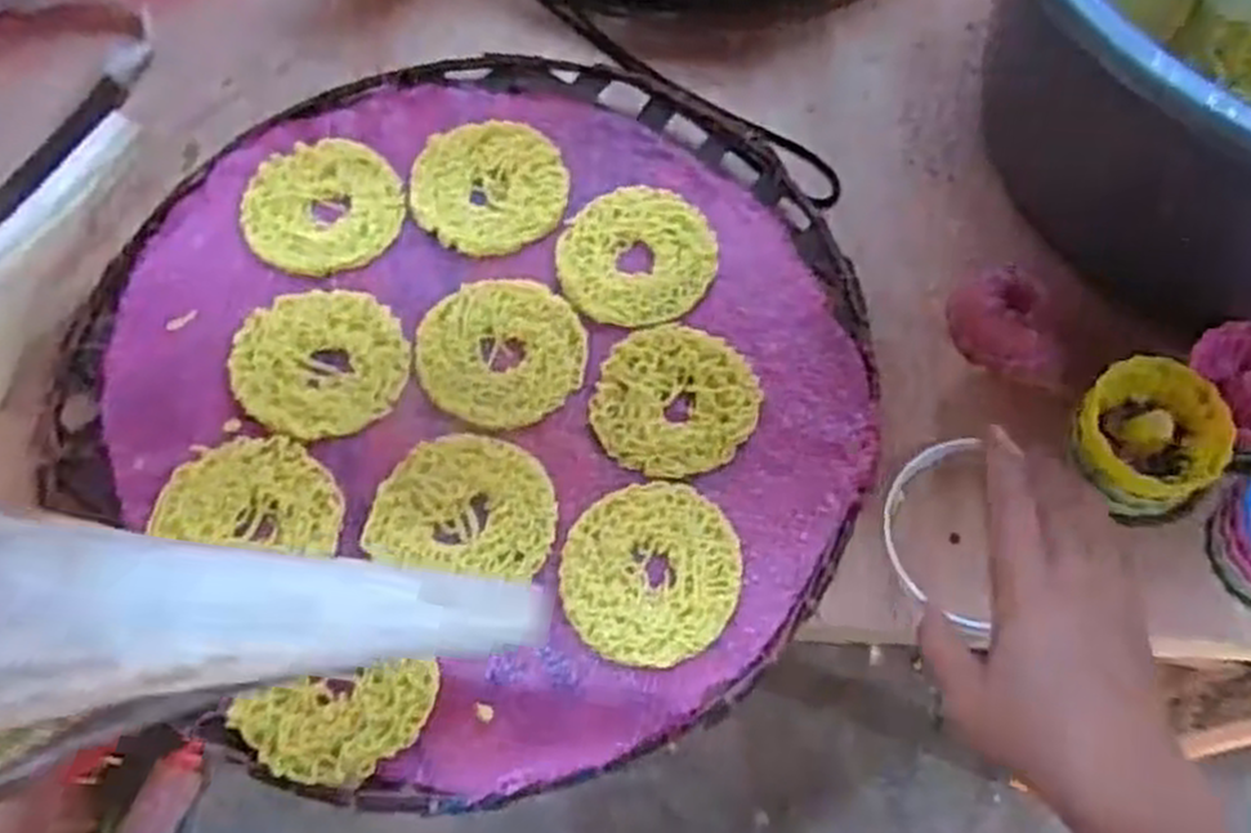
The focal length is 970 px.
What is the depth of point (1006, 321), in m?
0.48
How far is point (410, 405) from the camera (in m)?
0.46
